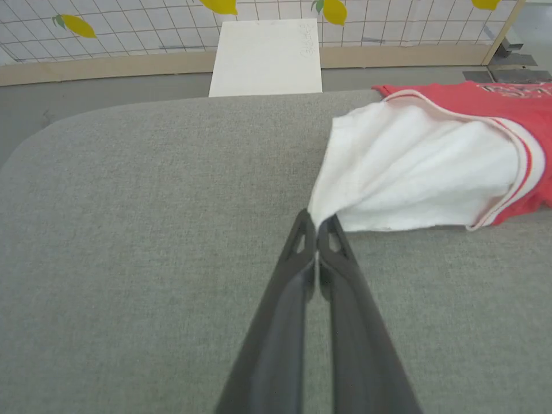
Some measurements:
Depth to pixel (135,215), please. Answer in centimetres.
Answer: The camera is 20.7 cm from pixel (135,215).
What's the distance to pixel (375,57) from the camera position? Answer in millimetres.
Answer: Somewhere near 711 mm.
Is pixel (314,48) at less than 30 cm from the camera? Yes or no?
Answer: No
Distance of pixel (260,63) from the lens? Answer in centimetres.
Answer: That's 58.9 cm.
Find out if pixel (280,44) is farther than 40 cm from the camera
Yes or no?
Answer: Yes
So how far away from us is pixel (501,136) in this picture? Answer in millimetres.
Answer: Looks like 130 mm.
